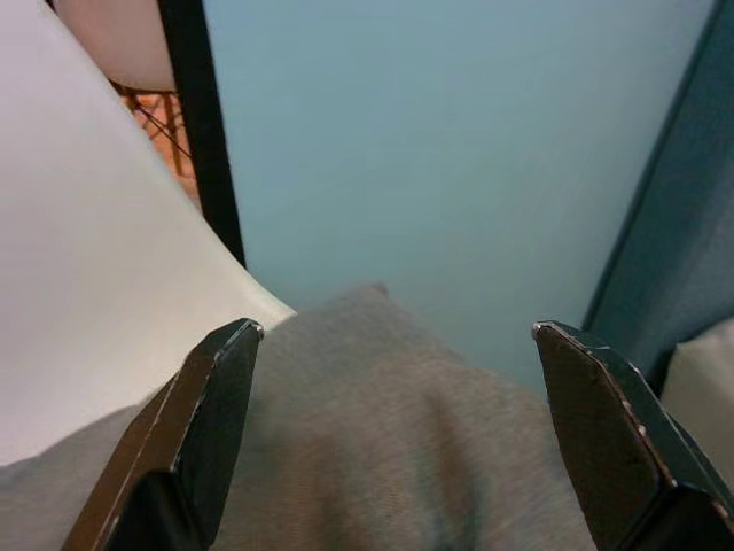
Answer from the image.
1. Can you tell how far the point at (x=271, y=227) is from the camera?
About 16.4 inches
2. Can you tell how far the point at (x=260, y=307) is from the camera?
About 15.5 inches
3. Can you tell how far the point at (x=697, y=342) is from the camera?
About 21.2 inches
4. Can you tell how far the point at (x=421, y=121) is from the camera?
About 15.3 inches
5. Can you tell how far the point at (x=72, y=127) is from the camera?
About 11.8 inches
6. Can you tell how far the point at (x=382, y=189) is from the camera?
About 16.4 inches
